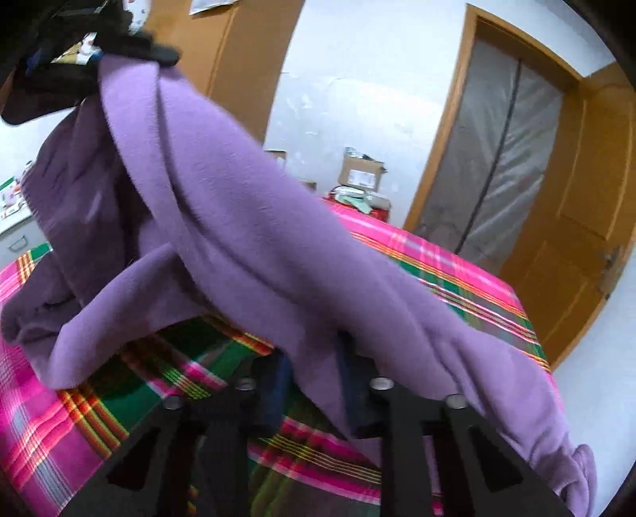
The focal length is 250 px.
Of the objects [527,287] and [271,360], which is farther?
[527,287]

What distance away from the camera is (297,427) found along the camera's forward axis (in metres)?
0.137

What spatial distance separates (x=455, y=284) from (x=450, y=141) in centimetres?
133.7

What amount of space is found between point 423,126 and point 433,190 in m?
0.485

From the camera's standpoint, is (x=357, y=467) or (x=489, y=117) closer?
(x=357, y=467)

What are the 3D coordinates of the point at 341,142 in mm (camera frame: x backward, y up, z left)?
(-1227, 717, -134)

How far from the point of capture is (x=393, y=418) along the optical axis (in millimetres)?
60

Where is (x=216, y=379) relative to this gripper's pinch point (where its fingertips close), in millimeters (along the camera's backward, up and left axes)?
(-22, -40, 73)

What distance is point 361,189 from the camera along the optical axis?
1170 mm

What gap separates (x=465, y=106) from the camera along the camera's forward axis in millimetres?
1067

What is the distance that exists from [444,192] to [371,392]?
5.407ft

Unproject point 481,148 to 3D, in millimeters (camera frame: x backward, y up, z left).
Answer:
(-1160, 792, -1051)

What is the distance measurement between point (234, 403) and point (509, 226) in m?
1.884

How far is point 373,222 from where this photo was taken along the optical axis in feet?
1.651

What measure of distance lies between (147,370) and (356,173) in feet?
3.971

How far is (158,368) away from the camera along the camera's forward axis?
0.463 ft

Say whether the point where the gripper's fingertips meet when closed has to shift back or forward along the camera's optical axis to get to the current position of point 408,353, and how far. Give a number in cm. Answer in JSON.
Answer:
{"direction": "back", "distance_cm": 2.0}

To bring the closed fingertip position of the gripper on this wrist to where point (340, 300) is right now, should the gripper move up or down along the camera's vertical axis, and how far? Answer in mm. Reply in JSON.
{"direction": "up", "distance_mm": 24}

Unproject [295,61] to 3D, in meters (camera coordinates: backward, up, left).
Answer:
(-1.048, 1.248, 0.131)

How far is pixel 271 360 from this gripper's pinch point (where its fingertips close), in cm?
4.2

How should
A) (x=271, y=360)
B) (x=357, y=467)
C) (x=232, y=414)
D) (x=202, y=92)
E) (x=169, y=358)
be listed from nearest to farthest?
1. (x=232, y=414)
2. (x=271, y=360)
3. (x=357, y=467)
4. (x=169, y=358)
5. (x=202, y=92)

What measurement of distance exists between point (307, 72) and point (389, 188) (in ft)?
2.793

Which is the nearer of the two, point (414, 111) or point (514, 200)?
point (414, 111)

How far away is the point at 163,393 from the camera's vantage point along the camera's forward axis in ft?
0.419

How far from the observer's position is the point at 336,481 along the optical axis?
0.358ft

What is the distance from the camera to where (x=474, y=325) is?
283 millimetres

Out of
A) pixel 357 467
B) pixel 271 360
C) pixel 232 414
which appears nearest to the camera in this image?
pixel 232 414
